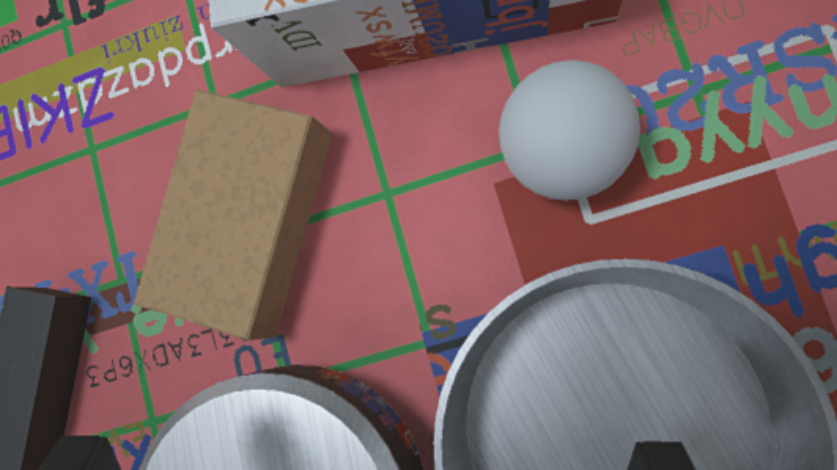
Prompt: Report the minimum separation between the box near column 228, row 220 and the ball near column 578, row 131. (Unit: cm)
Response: approx. 6 centimetres

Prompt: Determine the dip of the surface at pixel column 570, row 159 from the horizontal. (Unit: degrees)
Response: approx. 37°

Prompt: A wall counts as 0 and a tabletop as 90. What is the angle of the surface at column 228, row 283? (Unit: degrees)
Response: approx. 90°

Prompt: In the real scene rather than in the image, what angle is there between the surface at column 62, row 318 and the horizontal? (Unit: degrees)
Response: approx. 90°

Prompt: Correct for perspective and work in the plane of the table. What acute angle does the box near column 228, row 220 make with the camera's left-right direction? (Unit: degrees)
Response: approx. 74°

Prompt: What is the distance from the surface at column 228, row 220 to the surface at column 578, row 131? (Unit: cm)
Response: approx. 11 centimetres

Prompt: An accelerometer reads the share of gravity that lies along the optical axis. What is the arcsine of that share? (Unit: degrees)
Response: approx. 78°

